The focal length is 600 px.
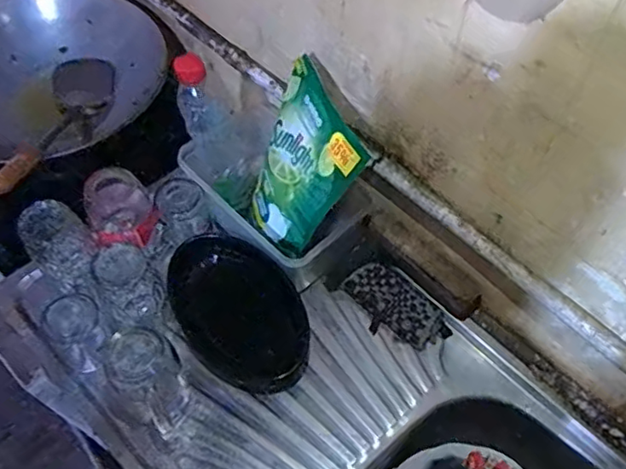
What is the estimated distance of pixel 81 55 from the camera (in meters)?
1.054

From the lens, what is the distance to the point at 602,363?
656 millimetres

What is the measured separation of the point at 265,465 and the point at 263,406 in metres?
0.070

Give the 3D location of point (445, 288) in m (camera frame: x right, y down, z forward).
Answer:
(0.174, 0.071, 0.773)

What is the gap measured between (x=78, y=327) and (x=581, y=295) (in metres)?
0.555

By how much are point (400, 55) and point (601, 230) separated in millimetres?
266

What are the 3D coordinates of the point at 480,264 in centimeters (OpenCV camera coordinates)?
(21.1, 3.9, 74.3)

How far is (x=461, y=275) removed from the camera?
0.762 meters

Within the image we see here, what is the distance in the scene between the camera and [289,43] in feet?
2.460

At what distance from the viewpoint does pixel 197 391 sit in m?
0.706

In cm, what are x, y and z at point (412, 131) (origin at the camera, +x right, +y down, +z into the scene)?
(11.2, -11.4, 68.1)

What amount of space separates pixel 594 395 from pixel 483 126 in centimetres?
36.0

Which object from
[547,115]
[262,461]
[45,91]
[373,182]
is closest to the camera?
[547,115]

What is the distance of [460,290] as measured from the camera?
2.508 ft

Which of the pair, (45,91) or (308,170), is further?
(45,91)

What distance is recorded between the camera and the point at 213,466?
0.670m

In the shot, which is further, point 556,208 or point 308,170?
point 308,170

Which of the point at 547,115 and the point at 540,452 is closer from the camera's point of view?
the point at 547,115

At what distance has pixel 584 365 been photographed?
2.214ft

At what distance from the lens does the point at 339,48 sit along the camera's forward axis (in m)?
0.692

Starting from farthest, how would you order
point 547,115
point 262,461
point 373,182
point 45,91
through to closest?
point 45,91
point 373,182
point 262,461
point 547,115

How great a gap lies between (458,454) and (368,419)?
0.403 feet

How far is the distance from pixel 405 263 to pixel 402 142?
0.536ft
